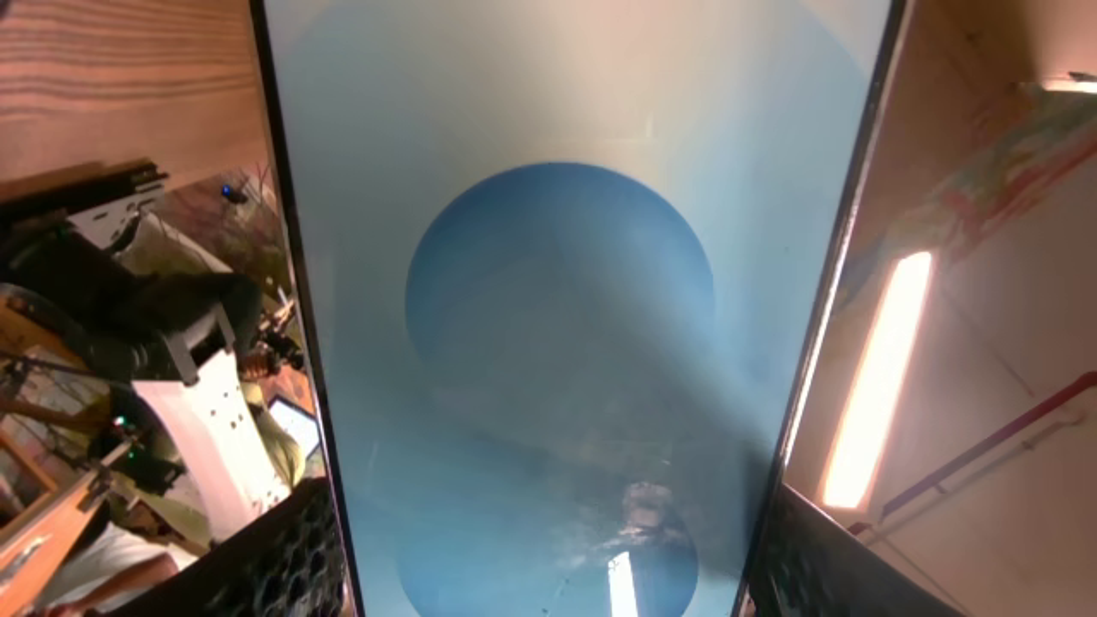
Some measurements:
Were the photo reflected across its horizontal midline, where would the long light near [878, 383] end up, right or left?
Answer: right
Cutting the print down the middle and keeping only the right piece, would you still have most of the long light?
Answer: yes
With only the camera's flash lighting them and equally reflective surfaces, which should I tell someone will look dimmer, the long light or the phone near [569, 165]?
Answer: the long light
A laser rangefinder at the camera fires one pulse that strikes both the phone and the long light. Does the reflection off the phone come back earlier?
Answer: yes
